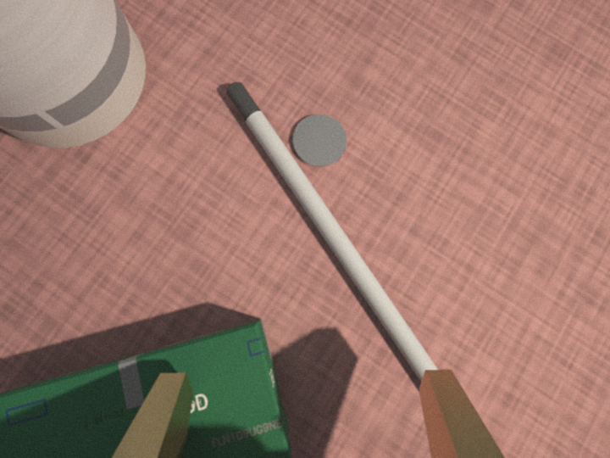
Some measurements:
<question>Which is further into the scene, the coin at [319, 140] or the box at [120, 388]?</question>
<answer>the coin</answer>
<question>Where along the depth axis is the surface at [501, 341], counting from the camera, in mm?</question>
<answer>Approximately 146 millimeters.</answer>
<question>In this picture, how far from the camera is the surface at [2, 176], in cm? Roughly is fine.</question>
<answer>Somewhere near 15 centimeters.</answer>
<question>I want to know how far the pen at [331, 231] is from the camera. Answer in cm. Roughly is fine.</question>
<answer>That's 14 centimeters.</answer>
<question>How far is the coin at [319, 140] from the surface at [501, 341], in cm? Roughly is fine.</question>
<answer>I'd say 10 centimeters.</answer>
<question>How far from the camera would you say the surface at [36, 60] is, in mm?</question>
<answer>About 108 millimeters from the camera.</answer>
